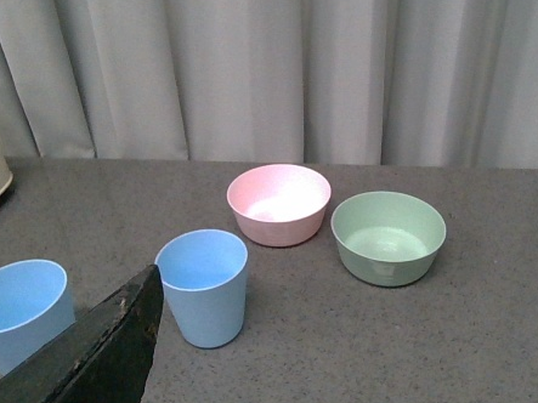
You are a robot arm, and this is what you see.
How far do the fingertips need to slide left or right to match up with the cup at column 202, row 264, in millimetres? Use signs: + is left.
Answer:
110
How much farther forward along the gripper's axis is the cup at column 202, row 264 than the fingertips, in millimetres?
Answer:
267
